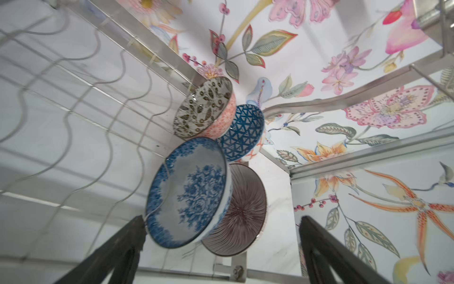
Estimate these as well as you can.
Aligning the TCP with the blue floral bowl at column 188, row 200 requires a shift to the left.
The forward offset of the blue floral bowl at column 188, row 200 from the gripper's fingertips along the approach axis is 10 cm.
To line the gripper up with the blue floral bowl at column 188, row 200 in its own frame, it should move 4 cm left and 9 cm down.
